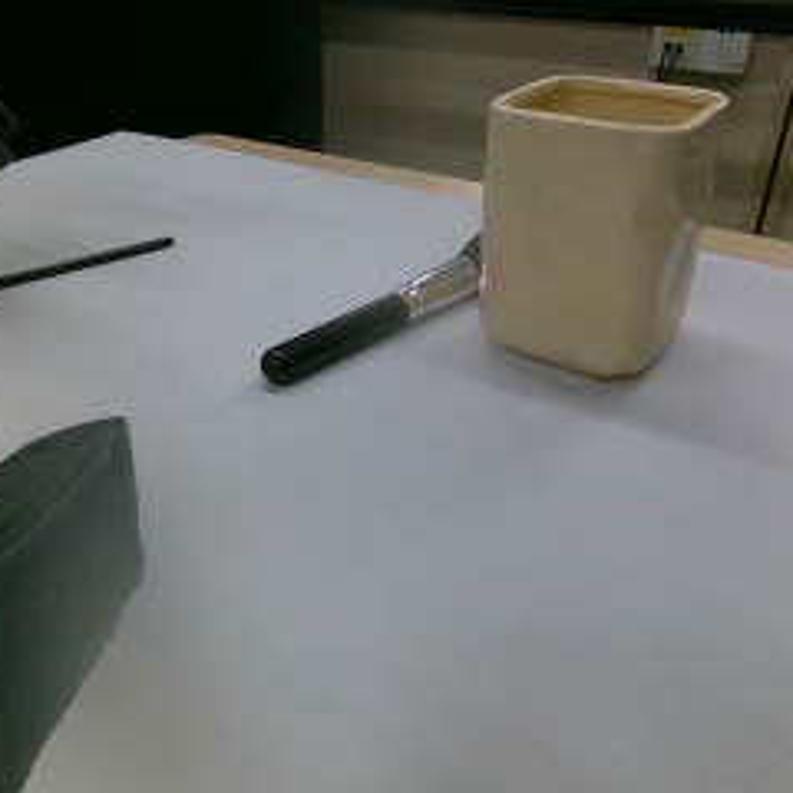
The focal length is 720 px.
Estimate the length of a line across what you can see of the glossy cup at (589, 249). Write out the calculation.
True size ≈ 13.5 cm
Endpoints: (573, 372), (613, 78)
Size in pixels = √((613 - 573)² + (372 - 78)²) = 297 px
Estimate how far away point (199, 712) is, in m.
0.188
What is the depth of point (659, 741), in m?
0.179
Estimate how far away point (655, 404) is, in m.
0.301
